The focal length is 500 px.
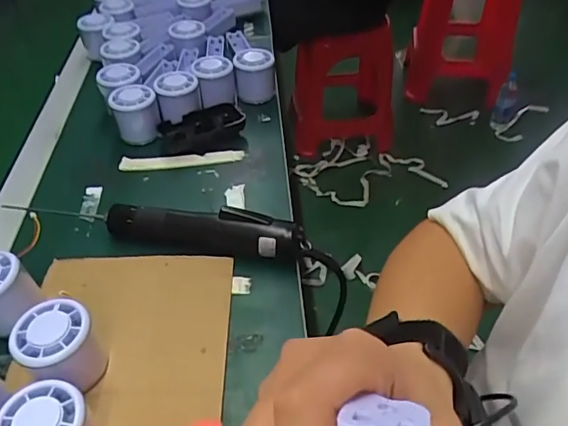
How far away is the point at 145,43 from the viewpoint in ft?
2.191

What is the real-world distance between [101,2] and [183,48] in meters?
0.193

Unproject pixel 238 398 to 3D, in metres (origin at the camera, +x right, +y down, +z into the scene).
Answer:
(-0.037, 0.150, 0.402)

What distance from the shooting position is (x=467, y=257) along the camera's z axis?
0.366m

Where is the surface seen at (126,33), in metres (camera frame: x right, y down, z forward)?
(-0.207, -0.235, 0.655)

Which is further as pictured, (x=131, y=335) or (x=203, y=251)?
(x=203, y=251)

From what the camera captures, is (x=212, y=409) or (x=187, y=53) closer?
(x=212, y=409)

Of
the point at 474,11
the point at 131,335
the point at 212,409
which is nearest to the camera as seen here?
the point at 212,409

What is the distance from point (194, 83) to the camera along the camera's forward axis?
0.606 metres

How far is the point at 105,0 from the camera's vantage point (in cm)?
74.8

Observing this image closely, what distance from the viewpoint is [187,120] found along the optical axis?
0.614 meters

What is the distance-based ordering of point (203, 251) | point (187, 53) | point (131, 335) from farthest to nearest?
1. point (187, 53)
2. point (203, 251)
3. point (131, 335)

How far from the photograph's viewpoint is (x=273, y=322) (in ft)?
1.476

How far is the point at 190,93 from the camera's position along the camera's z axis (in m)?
0.587

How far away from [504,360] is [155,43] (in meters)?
0.562

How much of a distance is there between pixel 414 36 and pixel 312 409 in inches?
104.96

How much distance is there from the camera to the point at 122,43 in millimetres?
645

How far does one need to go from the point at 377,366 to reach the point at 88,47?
705mm

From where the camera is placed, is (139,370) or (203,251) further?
(203,251)

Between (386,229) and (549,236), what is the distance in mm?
1302

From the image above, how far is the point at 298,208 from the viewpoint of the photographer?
4.920ft

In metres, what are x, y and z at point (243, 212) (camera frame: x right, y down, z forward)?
(-0.039, 0.000, 0.480)

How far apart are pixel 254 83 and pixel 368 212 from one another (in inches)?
40.13
